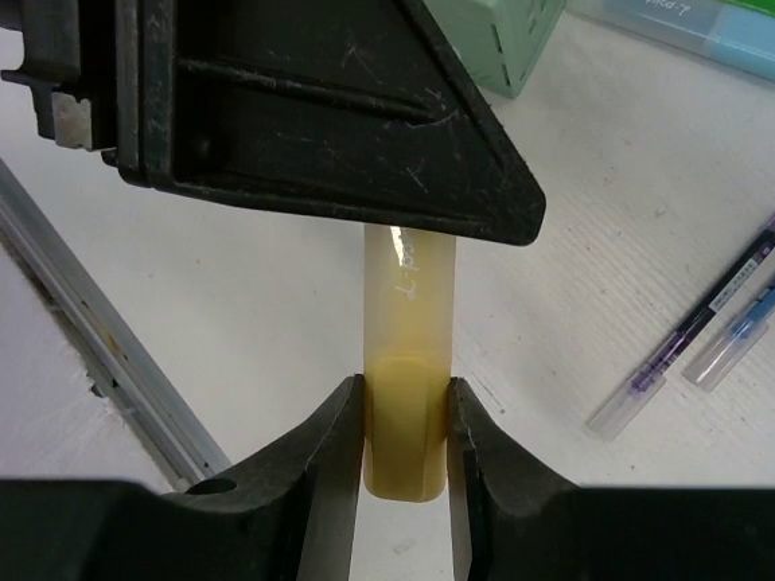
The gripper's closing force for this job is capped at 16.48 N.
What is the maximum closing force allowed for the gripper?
The maximum closing force allowed is 16.48 N.

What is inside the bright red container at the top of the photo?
The container at the top is pale green, not red, and its contents can't be seen.

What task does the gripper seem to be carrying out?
It seems to be picking up or moving a yellow marker-like object over a white table.

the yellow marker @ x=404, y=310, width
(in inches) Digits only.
0.9

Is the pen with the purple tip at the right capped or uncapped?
It is capped, with a clear cap over its tip.

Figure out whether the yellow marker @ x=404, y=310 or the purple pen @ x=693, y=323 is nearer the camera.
yellow marker

